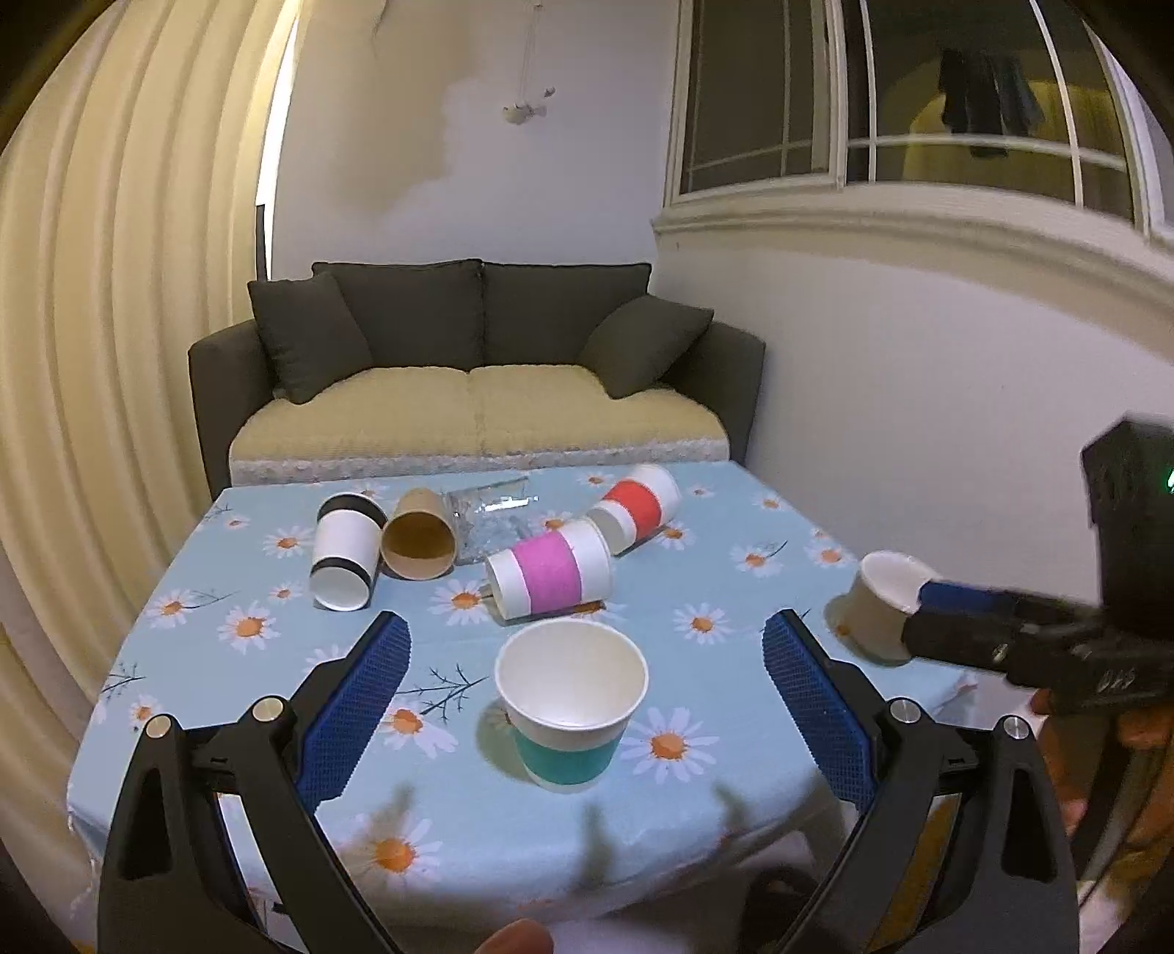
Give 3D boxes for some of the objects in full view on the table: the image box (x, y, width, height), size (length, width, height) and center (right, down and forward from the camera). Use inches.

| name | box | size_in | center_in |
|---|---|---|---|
| white teal paper cup | [495, 619, 154, 174] | [2.8, 2.7, 3.5] | [-0.4, 5.3, 8.8] |

